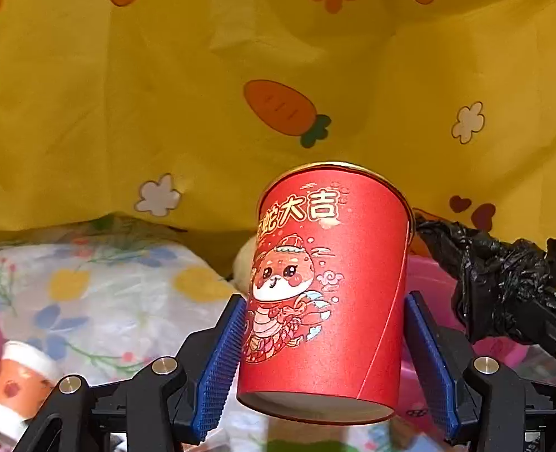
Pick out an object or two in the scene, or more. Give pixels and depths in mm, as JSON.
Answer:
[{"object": "red paper cup", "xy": [328, 291], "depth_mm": 97}, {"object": "flowered cloth", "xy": [108, 286], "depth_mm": 385}]

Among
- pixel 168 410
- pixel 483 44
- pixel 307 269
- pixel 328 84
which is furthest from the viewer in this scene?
pixel 328 84

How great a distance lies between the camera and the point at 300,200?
11.9 cm

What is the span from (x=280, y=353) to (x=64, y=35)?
1.212 feet

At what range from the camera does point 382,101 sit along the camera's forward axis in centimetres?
56.1

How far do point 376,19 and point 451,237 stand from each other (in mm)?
476

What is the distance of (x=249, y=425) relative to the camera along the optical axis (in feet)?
0.853

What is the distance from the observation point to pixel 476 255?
0.154 metres

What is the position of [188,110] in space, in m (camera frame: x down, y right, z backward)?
(-0.157, -0.127, -0.438)

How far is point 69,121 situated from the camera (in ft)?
1.038

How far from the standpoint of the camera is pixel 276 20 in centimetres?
45.6

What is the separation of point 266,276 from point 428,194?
0.475 metres

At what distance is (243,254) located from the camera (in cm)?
51.0

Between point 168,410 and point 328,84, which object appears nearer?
point 168,410

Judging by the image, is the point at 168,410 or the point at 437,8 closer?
the point at 168,410

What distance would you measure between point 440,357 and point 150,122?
39.5 cm

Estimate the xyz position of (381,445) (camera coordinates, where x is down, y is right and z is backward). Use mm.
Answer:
(195, 84, -243)

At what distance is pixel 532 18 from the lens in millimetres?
318
